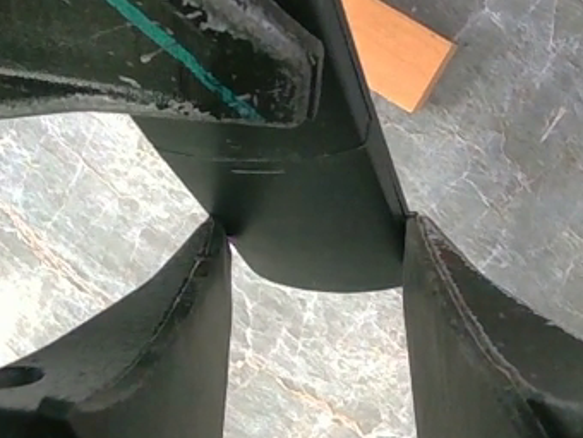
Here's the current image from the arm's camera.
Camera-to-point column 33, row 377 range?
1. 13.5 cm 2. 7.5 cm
2. 7.5 cm

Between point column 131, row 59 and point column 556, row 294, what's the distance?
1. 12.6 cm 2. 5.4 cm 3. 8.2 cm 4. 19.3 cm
4. 19.3 cm

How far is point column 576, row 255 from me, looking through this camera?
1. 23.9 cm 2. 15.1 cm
1. 23.9 cm

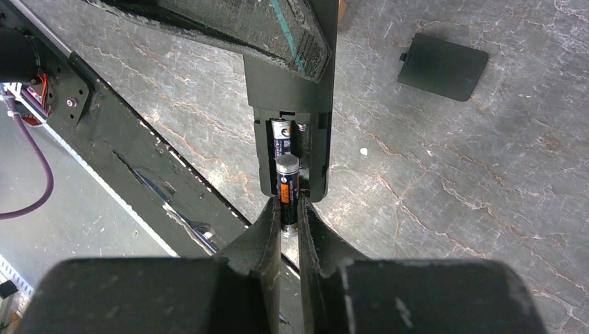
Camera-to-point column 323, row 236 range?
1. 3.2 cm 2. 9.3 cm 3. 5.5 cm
2. 9.3 cm

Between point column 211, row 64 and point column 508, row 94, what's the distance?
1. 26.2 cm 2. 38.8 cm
1. 26.2 cm

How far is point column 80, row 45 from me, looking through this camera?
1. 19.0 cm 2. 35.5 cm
2. 35.5 cm

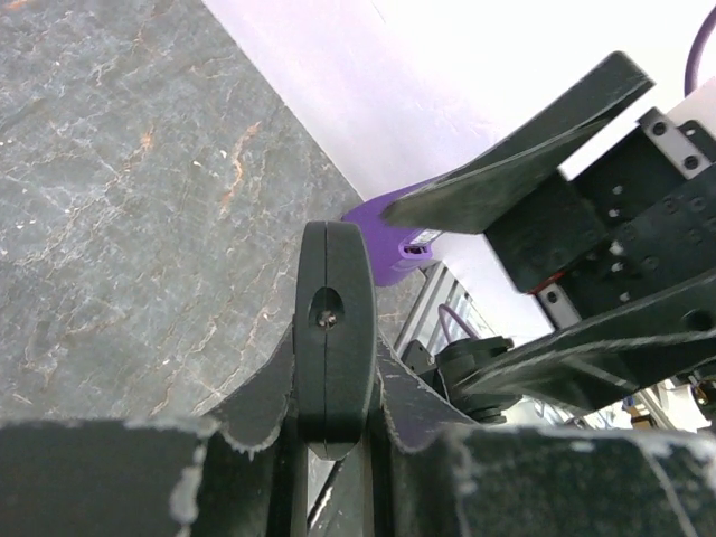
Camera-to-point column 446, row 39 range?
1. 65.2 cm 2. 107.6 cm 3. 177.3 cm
1. 65.2 cm

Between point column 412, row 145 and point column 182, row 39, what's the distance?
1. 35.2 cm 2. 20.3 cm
1. 35.2 cm

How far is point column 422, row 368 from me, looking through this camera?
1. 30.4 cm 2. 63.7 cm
2. 63.7 cm

